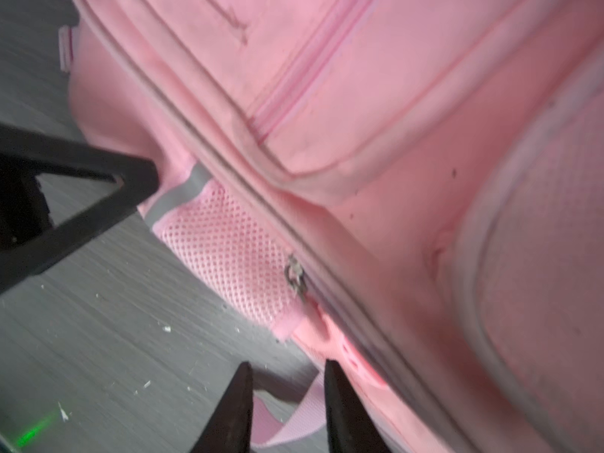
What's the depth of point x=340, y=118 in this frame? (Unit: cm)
8.0 centimetres.
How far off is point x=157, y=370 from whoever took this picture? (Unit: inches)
7.8 inches.
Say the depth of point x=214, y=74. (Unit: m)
0.093 metres.
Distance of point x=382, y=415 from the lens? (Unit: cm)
12.9 centimetres.
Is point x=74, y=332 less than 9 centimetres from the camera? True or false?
False.
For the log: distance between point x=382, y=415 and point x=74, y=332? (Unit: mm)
262 millimetres.
